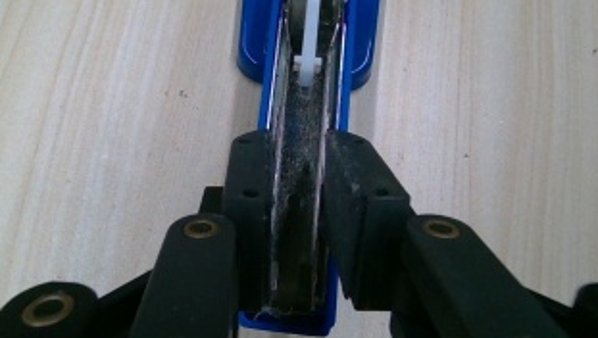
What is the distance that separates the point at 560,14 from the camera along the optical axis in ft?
0.563

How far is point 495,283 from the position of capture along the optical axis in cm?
6.4

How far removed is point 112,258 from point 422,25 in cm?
14.2

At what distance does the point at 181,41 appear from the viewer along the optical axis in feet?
0.510

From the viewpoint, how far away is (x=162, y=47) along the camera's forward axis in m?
0.154

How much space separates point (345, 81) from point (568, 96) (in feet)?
0.335

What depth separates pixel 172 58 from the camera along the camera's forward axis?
15.3 centimetres

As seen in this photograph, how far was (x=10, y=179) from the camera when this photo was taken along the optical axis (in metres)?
0.137

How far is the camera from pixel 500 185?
0.150 m

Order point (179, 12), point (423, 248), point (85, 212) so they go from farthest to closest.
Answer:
point (179, 12)
point (85, 212)
point (423, 248)

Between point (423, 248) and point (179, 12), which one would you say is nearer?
point (423, 248)

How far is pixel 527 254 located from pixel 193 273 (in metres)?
0.124

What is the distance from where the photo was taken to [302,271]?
0.093 m

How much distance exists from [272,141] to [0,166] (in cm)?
10.6

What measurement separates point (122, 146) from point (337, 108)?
81 mm

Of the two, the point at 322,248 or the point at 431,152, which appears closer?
the point at 322,248

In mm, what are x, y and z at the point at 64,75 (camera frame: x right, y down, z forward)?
(-88, -35, 148)

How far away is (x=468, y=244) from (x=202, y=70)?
0.375 feet

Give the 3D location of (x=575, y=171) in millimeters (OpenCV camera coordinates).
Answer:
(97, 1, 154)

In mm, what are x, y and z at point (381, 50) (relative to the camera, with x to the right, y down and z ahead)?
(31, -45, 161)

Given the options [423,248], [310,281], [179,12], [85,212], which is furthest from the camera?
[179,12]

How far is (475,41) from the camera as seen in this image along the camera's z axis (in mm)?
165

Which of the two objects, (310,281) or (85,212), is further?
(85,212)
